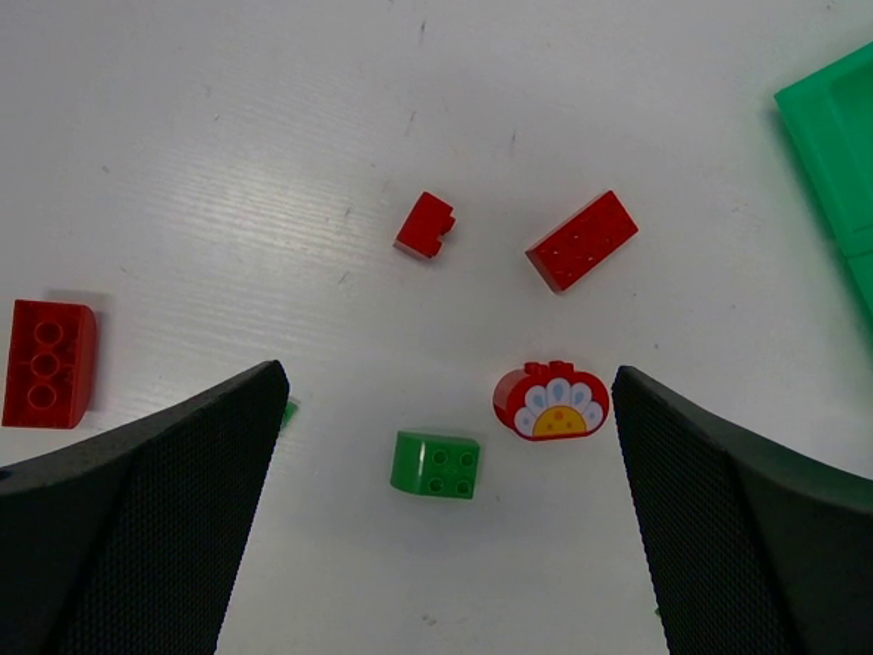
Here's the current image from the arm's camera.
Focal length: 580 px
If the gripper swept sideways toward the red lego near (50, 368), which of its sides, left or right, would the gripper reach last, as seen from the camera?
left
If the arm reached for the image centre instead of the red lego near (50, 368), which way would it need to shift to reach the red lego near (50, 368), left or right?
left
